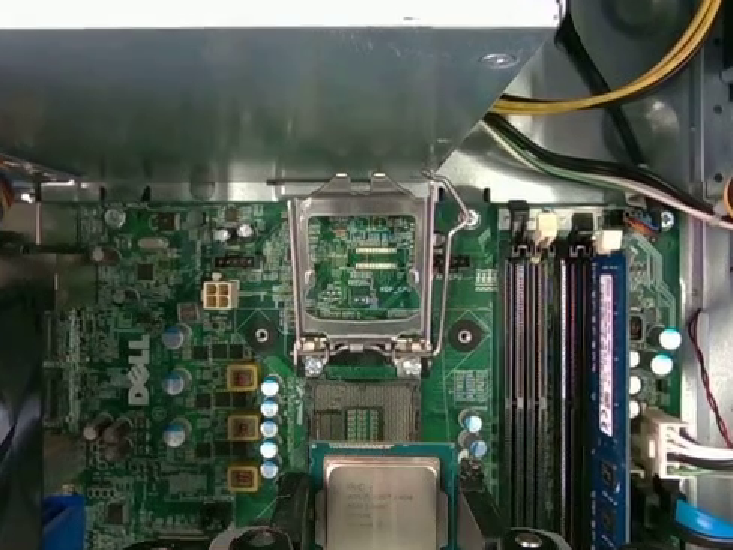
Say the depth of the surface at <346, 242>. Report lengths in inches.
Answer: about 8.7 in
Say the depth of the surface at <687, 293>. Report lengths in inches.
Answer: about 9.3 in
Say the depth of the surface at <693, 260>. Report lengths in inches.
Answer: about 9.2 in
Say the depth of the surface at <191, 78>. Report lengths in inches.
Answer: about 4.0 in
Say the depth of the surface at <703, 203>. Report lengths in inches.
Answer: about 8.4 in
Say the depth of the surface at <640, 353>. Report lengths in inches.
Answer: about 8.7 in
